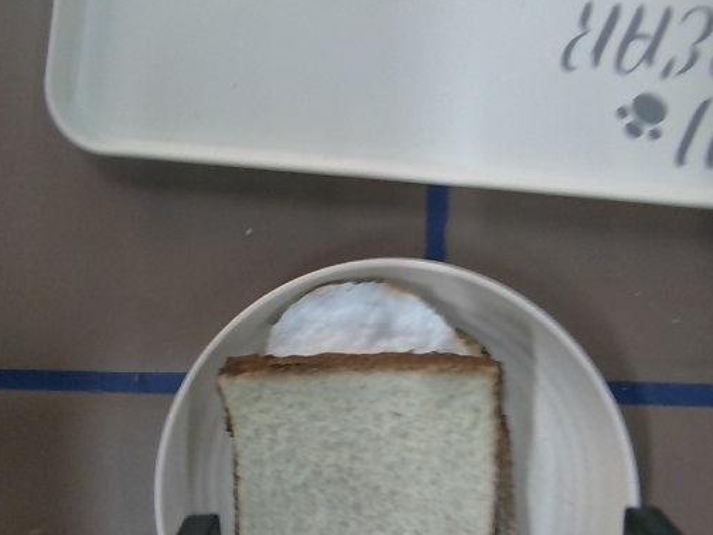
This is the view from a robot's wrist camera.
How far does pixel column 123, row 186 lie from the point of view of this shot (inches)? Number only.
12.4
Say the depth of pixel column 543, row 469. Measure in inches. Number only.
10.9
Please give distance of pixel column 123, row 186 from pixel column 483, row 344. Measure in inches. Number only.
7.2
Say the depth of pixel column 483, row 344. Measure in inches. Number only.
11.0
